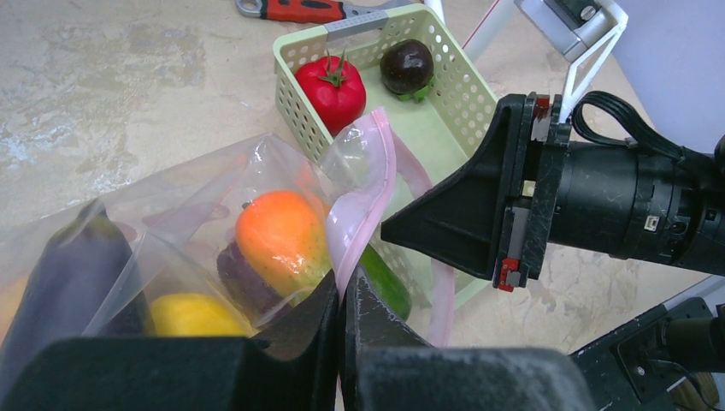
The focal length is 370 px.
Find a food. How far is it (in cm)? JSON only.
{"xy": [406, 62], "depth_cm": 42.3}
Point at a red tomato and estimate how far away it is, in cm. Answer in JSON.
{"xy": [333, 87], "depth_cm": 36.2}
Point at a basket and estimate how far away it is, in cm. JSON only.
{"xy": [439, 124], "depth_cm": 48.0}
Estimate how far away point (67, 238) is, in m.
0.291
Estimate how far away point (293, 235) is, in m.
0.202
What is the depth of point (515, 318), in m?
0.424
